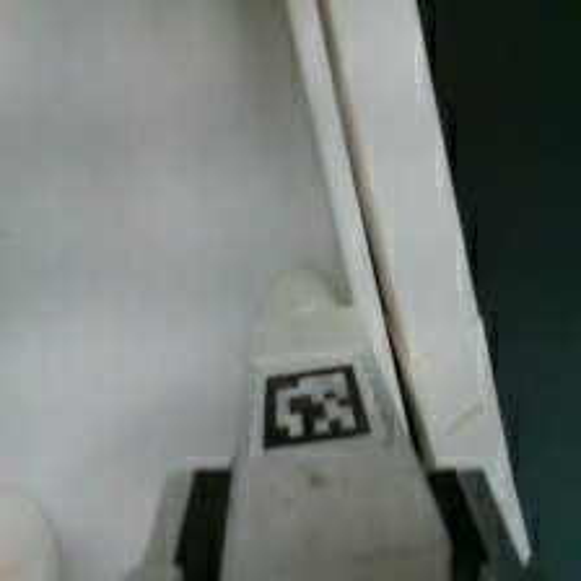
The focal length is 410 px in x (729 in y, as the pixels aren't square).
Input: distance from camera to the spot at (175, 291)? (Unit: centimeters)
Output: Estimated at 14.0 cm.
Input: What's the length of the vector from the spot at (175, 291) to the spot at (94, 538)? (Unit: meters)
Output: It comes to 0.063 m.
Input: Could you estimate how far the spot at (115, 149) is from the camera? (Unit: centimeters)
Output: The spot at (115, 149) sits about 13.2 cm away.
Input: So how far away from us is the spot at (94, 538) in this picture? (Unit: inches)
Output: 6.0 in from the camera.
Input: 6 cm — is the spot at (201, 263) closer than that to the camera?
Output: No
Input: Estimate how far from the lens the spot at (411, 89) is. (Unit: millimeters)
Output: It's about 108 mm away.
